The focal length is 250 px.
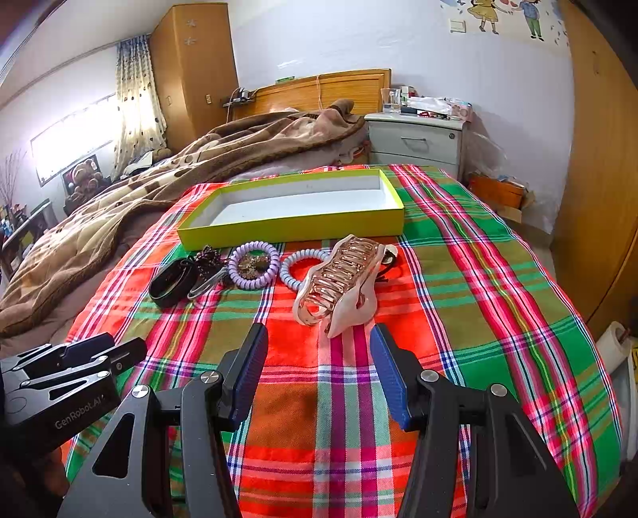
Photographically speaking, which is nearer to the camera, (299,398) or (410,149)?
(299,398)

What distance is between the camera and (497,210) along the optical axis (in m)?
0.889

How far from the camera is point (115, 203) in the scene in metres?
0.715

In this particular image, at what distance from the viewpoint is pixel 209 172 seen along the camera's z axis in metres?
0.609

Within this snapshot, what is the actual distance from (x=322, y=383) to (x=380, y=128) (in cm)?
97.9

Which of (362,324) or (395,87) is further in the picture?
(395,87)

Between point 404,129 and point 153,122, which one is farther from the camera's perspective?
point 153,122

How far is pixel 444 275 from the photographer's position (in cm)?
20.6

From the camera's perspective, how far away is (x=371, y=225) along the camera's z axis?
0.261m

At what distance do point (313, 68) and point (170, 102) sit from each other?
137.7cm

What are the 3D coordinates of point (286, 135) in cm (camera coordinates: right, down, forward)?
(-14.7, -64.5, 106.6)

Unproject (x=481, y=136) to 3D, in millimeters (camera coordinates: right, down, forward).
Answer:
(756, -605, 826)

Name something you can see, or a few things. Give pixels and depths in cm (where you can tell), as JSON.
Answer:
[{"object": "grey nightstand", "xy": [414, 139], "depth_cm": 79.4}, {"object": "purple coil tie", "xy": [253, 265]}, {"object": "empty yellow-green tray", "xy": [295, 230], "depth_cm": 26.7}, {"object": "pale coil tie", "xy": [304, 269]}, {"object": "black band", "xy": [172, 281]}, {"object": "wooden wardrobe door", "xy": [603, 160]}]

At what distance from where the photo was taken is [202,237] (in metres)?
0.276

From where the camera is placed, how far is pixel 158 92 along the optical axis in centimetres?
161.8

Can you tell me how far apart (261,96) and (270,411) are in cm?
205.2

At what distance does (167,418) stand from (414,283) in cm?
20.1

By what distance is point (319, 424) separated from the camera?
120mm
